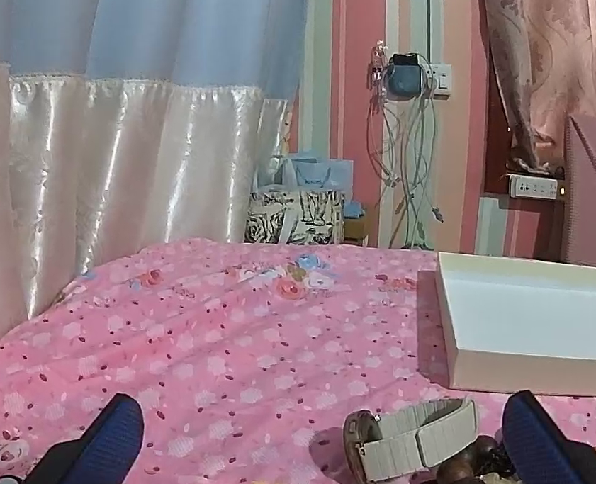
<question>Tell me the distance from the viewpoint to the surface at (77,142). Answer in mm. Reply in plain English.</question>
<answer>I'd estimate 423mm.</answer>
<question>The surface at (183,468) or the surface at (380,261), which one's closer? Reply in plain English.</question>
<answer>The surface at (183,468), I think.</answer>
<question>Please compare the surface at (64,98) and the surface at (9,105) and say which is nearer to the camera. Reply in plain English.</question>
<answer>It looks like the surface at (9,105) is nearer.</answer>
